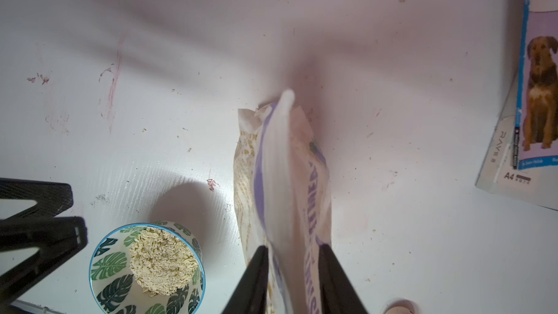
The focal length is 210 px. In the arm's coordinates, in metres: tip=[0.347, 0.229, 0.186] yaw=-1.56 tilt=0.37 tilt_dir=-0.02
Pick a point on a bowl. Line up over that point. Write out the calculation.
Bowl: at (131, 307)
Spot straight below the gripper: (292, 257)
Error right in the picture ≈ -0.183 m
Error up in the picture ≈ -0.145 m
Picture right, in the arm's axes = (cos(yaw), sin(yaw)) = (cos(-1.56), sin(-1.56)) = (0.011, -1.000)
Picture up, in the arm's axes = (-sin(yaw), cos(yaw)) = (1.000, 0.011)
Move = error right * picture right + error up * picture up = -0.183 * (0.011, -1.000) + (-0.145) * (1.000, 0.011) = (-0.147, 0.181) m
Goal = tip + move = (0.347, 0.229) + (-0.147, 0.181) = (0.200, 0.410) m
Length of the move = sqrt((-0.147)^2 + 0.181^2) = 0.233 m
Lined up before the move (within 0.02 m)? 0.233 >= 0.02, so no
